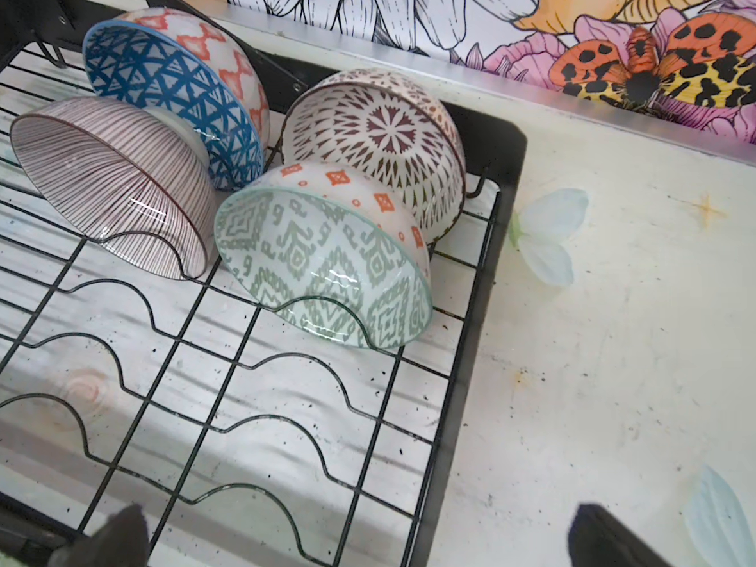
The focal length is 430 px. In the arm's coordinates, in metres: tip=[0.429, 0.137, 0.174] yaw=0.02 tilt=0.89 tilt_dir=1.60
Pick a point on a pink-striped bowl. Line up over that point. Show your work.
Pink-striped bowl: pixel (152, 220)
Where the gripper would land: (361, 509)
Offset right in the image ≈ -0.139 m
Offset up in the image ≈ 0.166 m
Image right, in the arm's axes = (cos(yaw), sin(yaw)) = (cos(0.02), sin(0.02)) = (1.000, 0.020)
Image up, in the arm's axes = (-sin(yaw), cos(yaw)) = (-0.020, 1.000)
Move = offset right × image right + offset up × image up = -0.139 × (1.000, 0.020) + 0.166 × (-0.020, 1.000) = (-0.142, 0.163) m
Goal = tip + move = (0.429, 0.137) + (-0.142, 0.163) = (0.287, 0.300) m
Length of the move = √((-0.142)² + 0.163²) = 0.216 m
Already lined up (within 0.02 m)? 0.216 ≥ 0.02, so no
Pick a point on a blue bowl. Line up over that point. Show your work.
Blue bowl: pixel (144, 70)
Where the gripper would land: (361, 509)
Offset right in the image ≈ -0.125 m
Offset up in the image ≈ 0.221 m
Image right, in the arm's axes = (cos(yaw), sin(yaw)) = (cos(0.02), sin(0.02)) = (1.000, 0.020)
Image up, in the arm's axes = (-sin(yaw), cos(yaw)) = (-0.020, 1.000)
Move = offset right × image right + offset up × image up = -0.125 × (1.000, 0.020) + 0.221 × (-0.020, 1.000) = (-0.129, 0.218) m
Goal = tip + move = (0.429, 0.137) + (-0.129, 0.218) = (0.300, 0.355) m
Length of the move = √((-0.129)² + 0.218²) = 0.253 m
Already lined up (within 0.02 m)? 0.253 ≥ 0.02, so no
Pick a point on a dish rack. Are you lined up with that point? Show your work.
Dish rack: pixel (46, 387)
Where the gripper would land: (361, 509)
Offset right in the image ≈ -0.193 m
Offset up in the image ≈ 0.065 m
Image right, in the arm's axes = (cos(yaw), sin(yaw)) = (cos(0.02), sin(0.02)) = (1.000, 0.020)
Image up, in the arm's axes = (-sin(yaw), cos(yaw)) = (-0.020, 1.000)
Move = offset right × image right + offset up × image up = -0.193 × (1.000, 0.020) + 0.065 × (-0.020, 1.000) = (-0.194, 0.061) m
Goal = tip + move = (0.429, 0.137) + (-0.194, 0.061) = (0.235, 0.198) m
Length of the move = √((-0.194)² + 0.061²) = 0.203 m
Lined up (within 0.02 m)? 0.203 ≥ 0.02, so no
